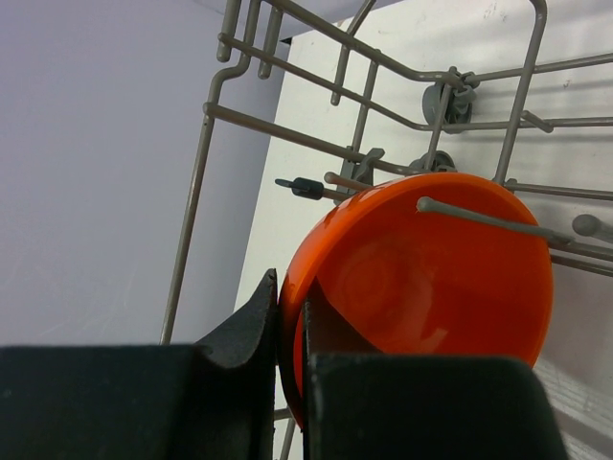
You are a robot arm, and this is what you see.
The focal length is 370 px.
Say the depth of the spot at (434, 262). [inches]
Roughly 7.0 inches from the viewpoint.

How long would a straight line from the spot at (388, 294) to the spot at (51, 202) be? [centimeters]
My estimate is 37.2 centimeters.

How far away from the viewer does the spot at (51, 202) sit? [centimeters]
The camera is 38.2 centimeters from the spot at (51, 202).

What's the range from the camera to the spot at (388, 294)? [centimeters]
That's 18.1 centimeters.

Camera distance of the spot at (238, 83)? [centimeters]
Its depth is about 45.7 centimeters.

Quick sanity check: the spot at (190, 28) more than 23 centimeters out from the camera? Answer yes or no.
yes

